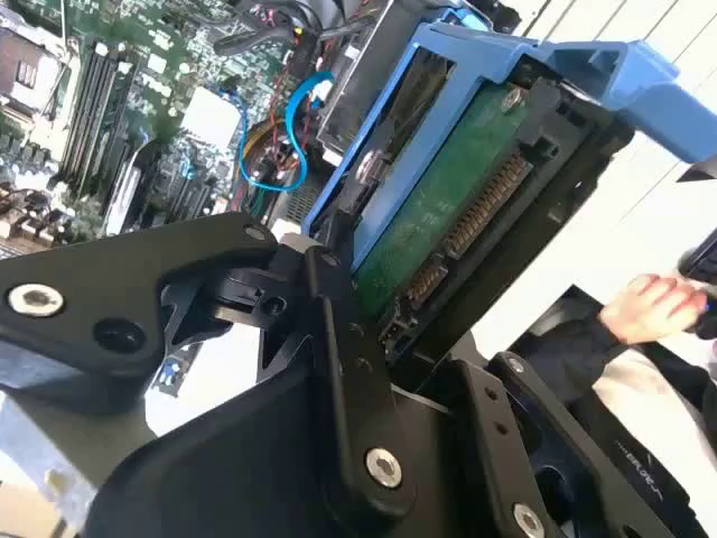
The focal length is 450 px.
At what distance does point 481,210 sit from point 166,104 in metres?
0.39

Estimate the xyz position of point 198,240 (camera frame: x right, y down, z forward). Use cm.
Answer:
(-3.5, -0.6, 9.7)

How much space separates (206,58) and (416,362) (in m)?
0.37

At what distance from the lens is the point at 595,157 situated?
0.09 meters

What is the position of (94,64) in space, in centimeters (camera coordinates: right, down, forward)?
(-22.7, -17.6, 38.0)

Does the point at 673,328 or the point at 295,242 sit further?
the point at 673,328

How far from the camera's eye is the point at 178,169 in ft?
1.44

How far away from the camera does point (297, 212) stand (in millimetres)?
329

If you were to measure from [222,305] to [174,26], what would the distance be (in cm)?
36.0

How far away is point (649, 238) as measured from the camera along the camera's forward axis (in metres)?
0.57

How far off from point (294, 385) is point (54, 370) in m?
0.04

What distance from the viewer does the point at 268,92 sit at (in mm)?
402

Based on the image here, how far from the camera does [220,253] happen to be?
0.318 feet

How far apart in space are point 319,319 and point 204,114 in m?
0.37

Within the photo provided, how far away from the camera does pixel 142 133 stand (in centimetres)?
42.0

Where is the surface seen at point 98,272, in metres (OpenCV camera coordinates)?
(-0.044, 0.001, 0.075)

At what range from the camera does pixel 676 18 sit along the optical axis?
387mm

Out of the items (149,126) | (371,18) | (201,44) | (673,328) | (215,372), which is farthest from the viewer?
(673,328)

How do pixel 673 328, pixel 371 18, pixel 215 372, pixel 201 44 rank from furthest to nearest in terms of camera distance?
1. pixel 673 328
2. pixel 215 372
3. pixel 201 44
4. pixel 371 18

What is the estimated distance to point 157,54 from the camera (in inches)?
15.17

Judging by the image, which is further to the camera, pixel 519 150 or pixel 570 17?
pixel 570 17

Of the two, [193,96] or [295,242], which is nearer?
[295,242]
